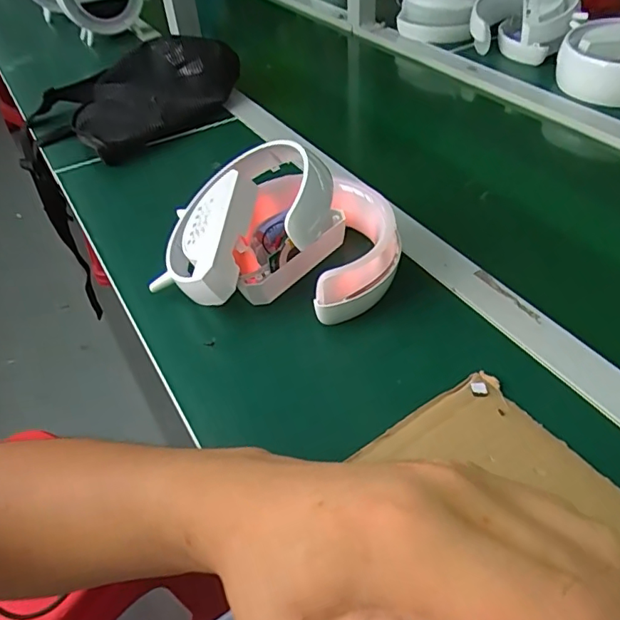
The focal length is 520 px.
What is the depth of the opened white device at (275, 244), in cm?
45.7
